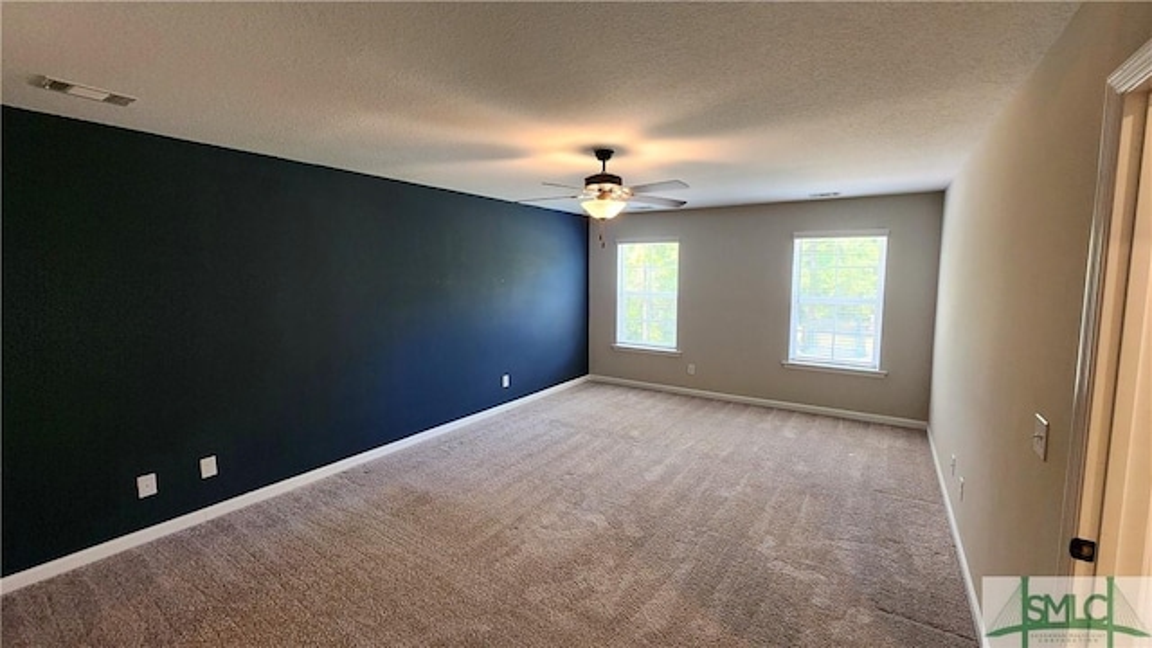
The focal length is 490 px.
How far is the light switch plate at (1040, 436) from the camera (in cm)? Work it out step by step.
Opposite edges: (1042, 415), (1038, 458)
Actual size ≈ 13.6 cm
Size in the image = sqrt((1042 - 1038)^2 + (458 - 415)^2) = 43 px
Distance from the camera = focal length * actual size / size in the image = 490 * 13.6 / 43 = 155.0 cm
